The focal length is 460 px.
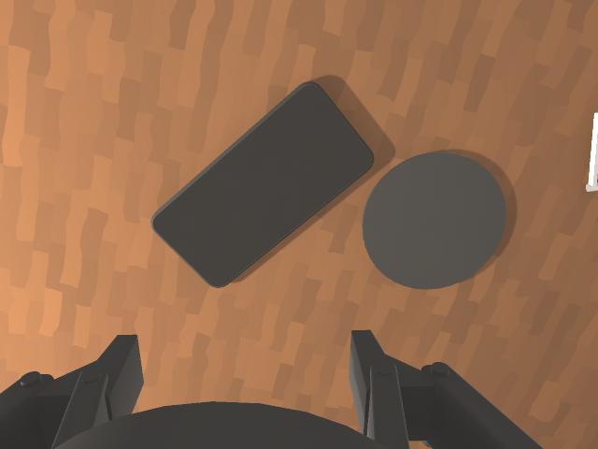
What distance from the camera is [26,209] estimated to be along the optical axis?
12.38 inches

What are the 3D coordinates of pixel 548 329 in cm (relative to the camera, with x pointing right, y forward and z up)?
(19.7, 36.3, -8.3)

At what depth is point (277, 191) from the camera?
30.9 centimetres

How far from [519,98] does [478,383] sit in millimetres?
226

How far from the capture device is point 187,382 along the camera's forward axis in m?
0.36

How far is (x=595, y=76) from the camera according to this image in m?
0.30

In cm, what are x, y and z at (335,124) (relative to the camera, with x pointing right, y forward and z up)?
(2.4, 29.6, 6.4)

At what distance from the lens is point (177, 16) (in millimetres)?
279

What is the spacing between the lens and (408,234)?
0.33m

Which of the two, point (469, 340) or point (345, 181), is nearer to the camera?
point (345, 181)

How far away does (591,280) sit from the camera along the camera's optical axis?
0.35 metres

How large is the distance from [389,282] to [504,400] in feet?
0.50

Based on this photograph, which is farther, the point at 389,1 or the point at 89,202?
the point at 89,202

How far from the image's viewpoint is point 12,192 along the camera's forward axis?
31.0cm

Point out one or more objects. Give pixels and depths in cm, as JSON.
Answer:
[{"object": "coaster", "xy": [434, 220], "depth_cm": 32.5}, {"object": "phone", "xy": [263, 186], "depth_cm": 30.8}]

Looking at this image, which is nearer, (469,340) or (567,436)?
(469,340)

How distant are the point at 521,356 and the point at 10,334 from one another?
0.40 metres

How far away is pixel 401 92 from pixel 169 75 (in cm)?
14.8
